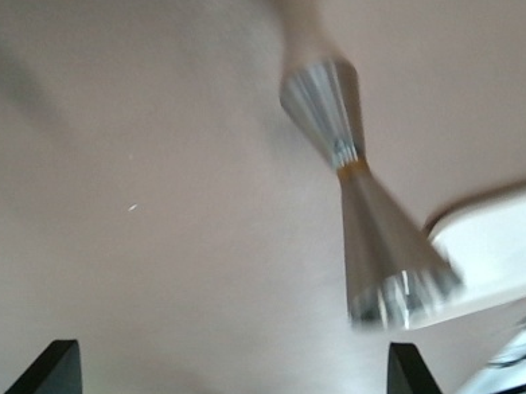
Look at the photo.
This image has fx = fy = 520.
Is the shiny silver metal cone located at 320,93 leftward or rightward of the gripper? Right
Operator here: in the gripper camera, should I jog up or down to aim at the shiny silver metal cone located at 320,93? Up
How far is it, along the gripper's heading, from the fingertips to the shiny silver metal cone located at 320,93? Roughly 98 mm
